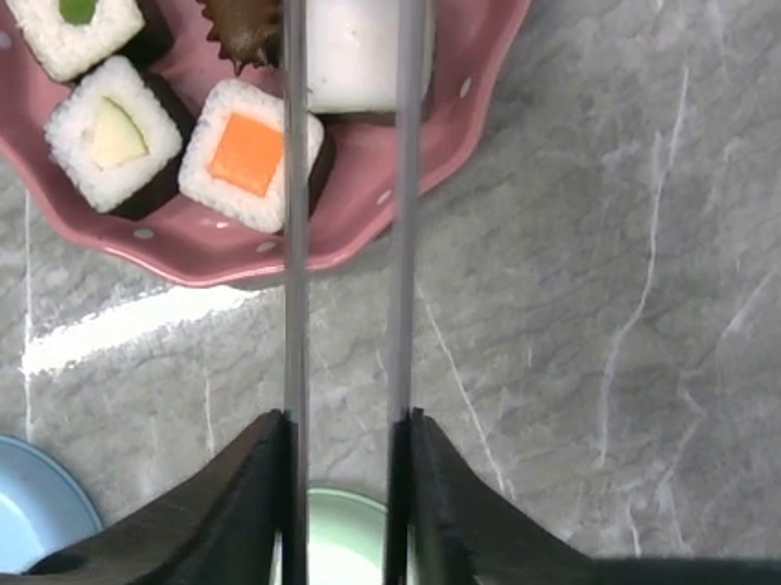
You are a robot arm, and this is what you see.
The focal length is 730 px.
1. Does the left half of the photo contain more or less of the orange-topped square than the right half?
more
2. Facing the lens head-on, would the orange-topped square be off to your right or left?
right
